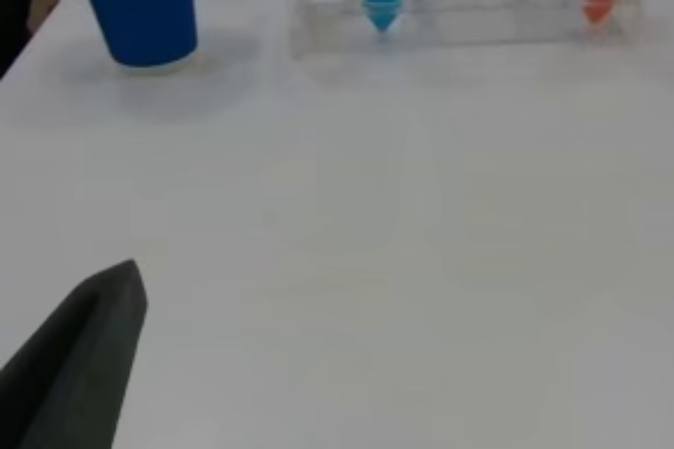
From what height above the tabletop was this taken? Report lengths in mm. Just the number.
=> 225
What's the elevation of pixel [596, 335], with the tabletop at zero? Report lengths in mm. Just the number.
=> 0
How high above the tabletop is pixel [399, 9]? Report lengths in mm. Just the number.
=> 26
